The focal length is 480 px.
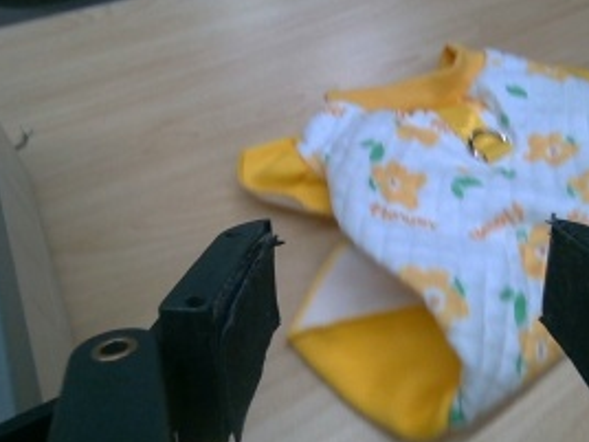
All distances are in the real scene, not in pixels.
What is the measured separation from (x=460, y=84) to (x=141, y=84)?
20.7cm

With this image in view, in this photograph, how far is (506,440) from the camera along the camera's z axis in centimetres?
17.4

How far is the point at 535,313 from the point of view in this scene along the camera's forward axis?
7.04 inches

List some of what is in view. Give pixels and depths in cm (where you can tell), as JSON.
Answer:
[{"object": "garment", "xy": [530, 192], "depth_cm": 20.9}, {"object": "small metal ring", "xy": [489, 144]}]

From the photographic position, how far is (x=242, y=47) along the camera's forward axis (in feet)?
1.167

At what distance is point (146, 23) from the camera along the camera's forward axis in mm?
382

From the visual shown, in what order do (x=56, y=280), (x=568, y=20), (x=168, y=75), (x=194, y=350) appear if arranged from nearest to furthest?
(x=194, y=350) → (x=56, y=280) → (x=168, y=75) → (x=568, y=20)

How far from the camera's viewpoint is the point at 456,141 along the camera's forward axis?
0.241m

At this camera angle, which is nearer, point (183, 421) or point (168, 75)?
point (183, 421)

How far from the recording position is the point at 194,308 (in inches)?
2.76

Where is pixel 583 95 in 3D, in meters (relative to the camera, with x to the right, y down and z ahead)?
(0.167, -0.073, 0.256)

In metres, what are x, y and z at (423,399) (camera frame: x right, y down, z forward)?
(0.050, 0.069, 0.179)

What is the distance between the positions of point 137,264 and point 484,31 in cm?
30.6

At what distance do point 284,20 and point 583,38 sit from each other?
0.238 metres

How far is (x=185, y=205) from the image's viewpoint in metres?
0.260

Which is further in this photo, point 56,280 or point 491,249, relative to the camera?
point 56,280

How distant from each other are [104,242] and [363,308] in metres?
0.132

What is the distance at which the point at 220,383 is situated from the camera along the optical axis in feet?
0.235
